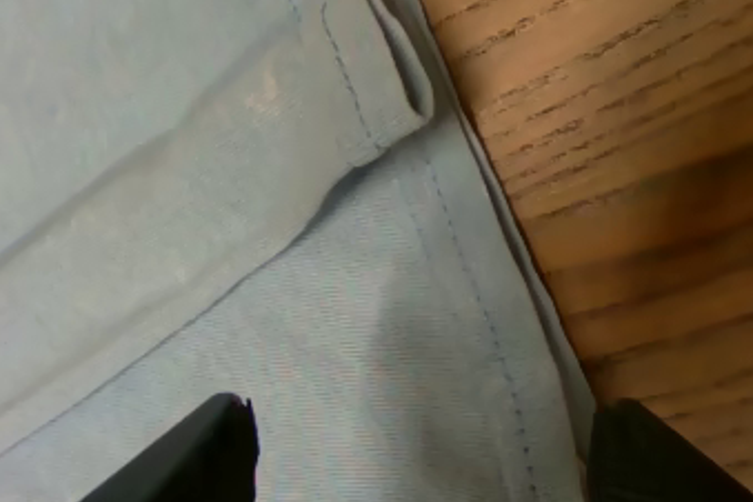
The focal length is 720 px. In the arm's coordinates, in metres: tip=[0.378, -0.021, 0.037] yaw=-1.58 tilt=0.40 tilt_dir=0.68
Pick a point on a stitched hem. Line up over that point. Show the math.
Stitched hem: pixel (480, 327)
Going straight down, the gripper lands at: (480, 325)
Error right in the image ~ 0.000 m
Error up in the image ~ 0.000 m
Image right, in the arm's axes = (cos(yaw), sin(yaw)) = (cos(-1.58), sin(-1.58)) = (-0.009, -1.000)
Image up, in the arm's axes = (-sin(yaw), cos(yaw)) = (1.000, -0.009)
Move = error right * image right + error up * image up = 0.000 * (-0.009, -1.000) + 0.000 * (1.000, -0.009) = (0.000, 0.000) m
New position = tip + move = (0.378, -0.021) + (0.000, 0.000) = (0.378, -0.021) m
Distance to move = sqrt(0.000**2 + 0.000**2) = 0.000 m
Lined up before moving (within 0.02 m)? 0.000 < 0.02, so yes
